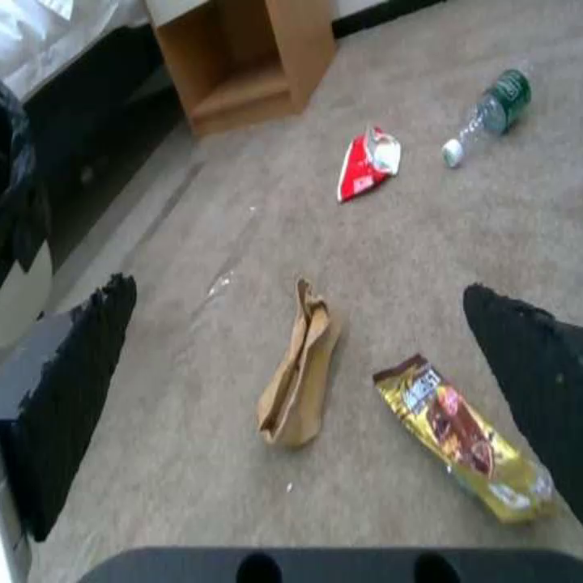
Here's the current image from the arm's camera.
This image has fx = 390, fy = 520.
What width must the gripper clear to close on the yellow wrapper? Measure in centimeters. No need to be exact. Leave out the unit.
6
For my depth test, please say which of the yellow wrapper and the paper bag is the farther object.
paper bag
